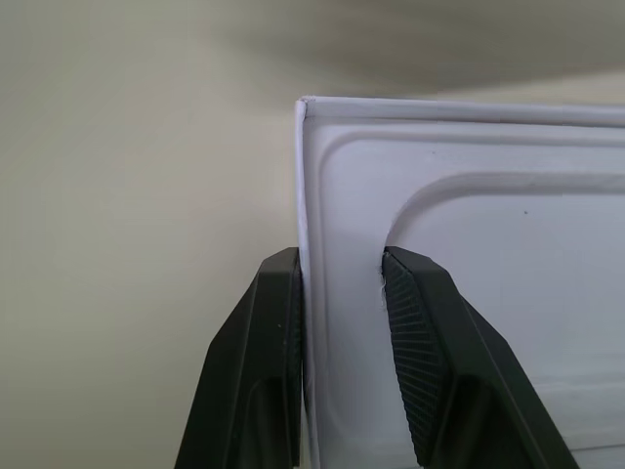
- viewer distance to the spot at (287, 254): 86 mm
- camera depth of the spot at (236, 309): 71 mm
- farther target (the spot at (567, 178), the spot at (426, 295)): the spot at (567, 178)
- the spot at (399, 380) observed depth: 78 mm
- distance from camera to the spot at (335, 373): 90 mm
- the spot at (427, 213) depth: 107 mm
